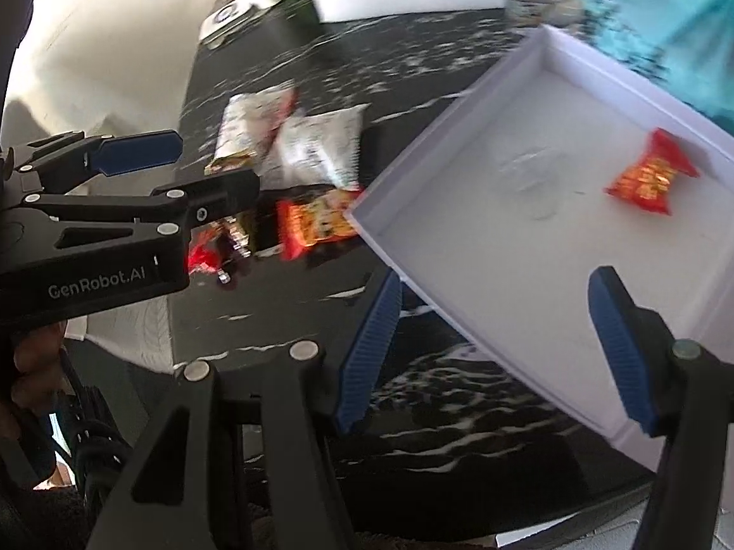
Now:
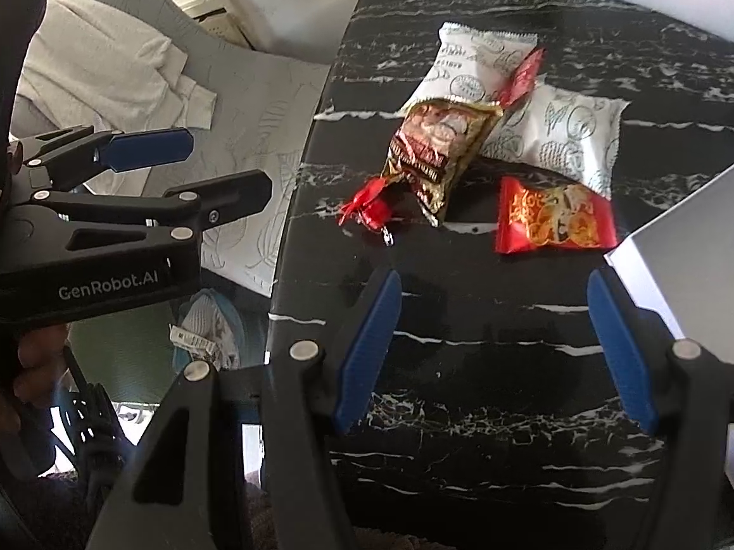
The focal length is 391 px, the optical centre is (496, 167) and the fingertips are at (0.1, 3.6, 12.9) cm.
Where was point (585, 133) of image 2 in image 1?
[316, 144]
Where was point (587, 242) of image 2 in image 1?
[348, 231]
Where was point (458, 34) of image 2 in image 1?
[235, 103]
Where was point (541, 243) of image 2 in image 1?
[312, 244]
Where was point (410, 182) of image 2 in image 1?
[225, 229]
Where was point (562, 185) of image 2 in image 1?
[325, 192]
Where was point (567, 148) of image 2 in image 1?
[311, 161]
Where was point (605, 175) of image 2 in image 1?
[347, 172]
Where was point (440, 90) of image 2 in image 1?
[226, 152]
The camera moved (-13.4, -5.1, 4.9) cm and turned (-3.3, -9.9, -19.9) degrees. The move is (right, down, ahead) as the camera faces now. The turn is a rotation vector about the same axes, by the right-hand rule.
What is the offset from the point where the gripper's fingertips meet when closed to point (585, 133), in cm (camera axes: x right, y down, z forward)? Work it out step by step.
In image 1: (316, 144)
Lens distortion: too large to triangulate
Depth ≈ 25.4 cm
Right of the camera = (x − centre x) × depth ÷ focal length = (585 − 496) × 25.4 ÷ 391 = 5.8 cm
Down from the camera = (y − centre y) × depth ÷ focal length = (133 − 167) × 25.4 ÷ 391 = -2.2 cm
Offset = (right, down, depth) − fingertips = (5.8, -2.2, 25.4) − (0.1, 3.6, 12.9) = (5.7, -5.8, 12.5) cm
Would closing now pinch that exact spot? no
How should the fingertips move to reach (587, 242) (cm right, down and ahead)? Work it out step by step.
In image 1: (348, 231)
Lens distortion: too large to triangulate
Depth ≈ 25.7 cm
Right of the camera ≈ 6.2 cm
Down from the camera ≈ 5.1 cm
Offset = (right, down, depth) − fingertips = (6.2, 5.1, 25.7) − (0.1, 3.6, 12.9) = (6.1, 1.5, 12.8) cm
Would closing now pinch that exact spot? no
